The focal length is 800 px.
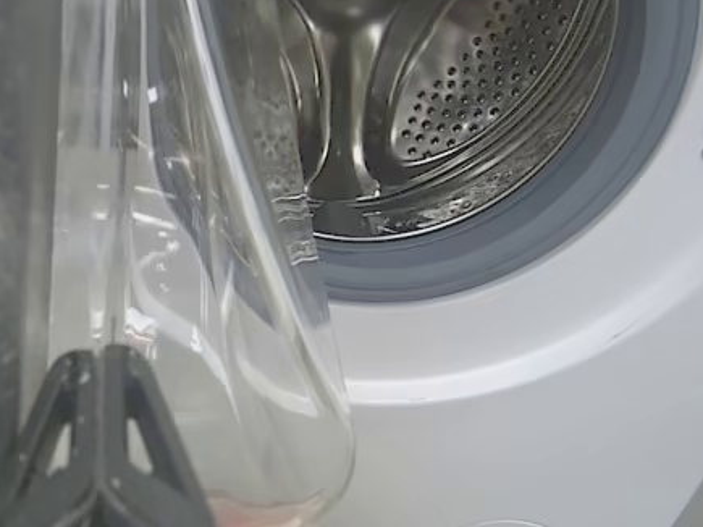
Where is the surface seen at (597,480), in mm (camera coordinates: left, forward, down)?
(-187, 690, 173)

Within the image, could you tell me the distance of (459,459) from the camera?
672 mm

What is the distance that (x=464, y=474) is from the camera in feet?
2.236

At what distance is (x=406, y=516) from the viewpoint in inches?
27.61

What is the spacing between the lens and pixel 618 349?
63.0 centimetres

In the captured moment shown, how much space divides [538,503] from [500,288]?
198mm

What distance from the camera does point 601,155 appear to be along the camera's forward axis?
0.584m

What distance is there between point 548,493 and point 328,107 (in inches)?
18.63

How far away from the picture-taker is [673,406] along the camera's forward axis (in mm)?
657

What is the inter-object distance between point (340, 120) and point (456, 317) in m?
0.387

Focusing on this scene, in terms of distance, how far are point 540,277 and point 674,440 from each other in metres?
0.171

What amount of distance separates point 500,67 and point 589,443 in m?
0.429

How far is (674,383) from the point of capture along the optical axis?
647 millimetres

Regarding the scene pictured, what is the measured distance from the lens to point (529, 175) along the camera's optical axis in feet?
2.061

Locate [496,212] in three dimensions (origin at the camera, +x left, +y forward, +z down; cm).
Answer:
(-9.9, 63.0, -3.6)

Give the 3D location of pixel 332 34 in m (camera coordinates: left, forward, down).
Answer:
(0.025, 0.905, -0.246)

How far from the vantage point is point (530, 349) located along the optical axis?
643mm
